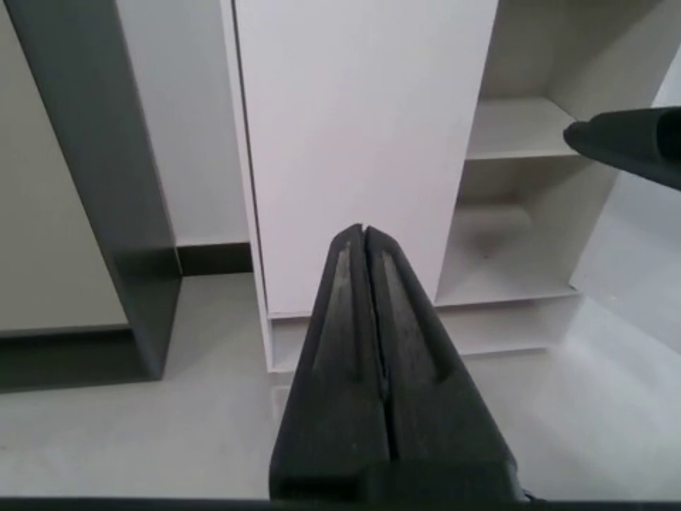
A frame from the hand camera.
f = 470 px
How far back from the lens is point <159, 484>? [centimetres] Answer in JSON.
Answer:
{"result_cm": 58.0}
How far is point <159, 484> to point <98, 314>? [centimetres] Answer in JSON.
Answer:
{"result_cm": 23.5}
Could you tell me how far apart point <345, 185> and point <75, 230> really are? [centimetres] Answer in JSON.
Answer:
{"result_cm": 31.2}
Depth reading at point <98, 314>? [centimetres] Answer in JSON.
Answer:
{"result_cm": 59.6}
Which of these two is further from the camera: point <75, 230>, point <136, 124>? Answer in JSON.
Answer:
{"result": "point <136, 124>"}
